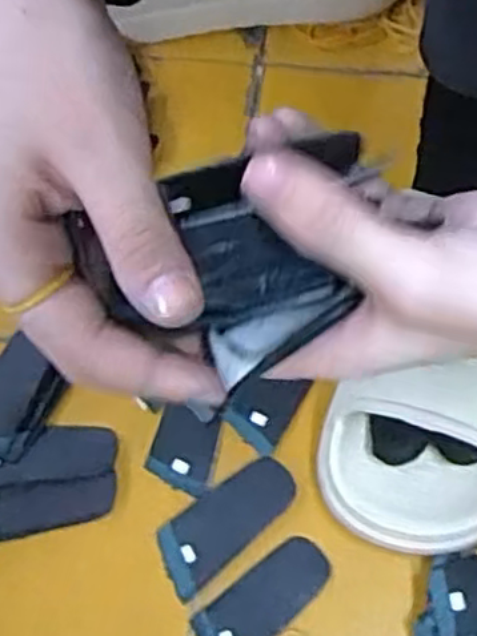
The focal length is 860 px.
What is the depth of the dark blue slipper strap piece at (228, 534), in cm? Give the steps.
Endpoints: (167, 575), (282, 465)
True span ≈ 7.9 cm
Span in the image = √((282 − 167)² + (575 − 465)²) = 159 px
Depth = focal length × true span ÷ span in the image = 860 × 7.9 ÷ 159 = 42.7 cm
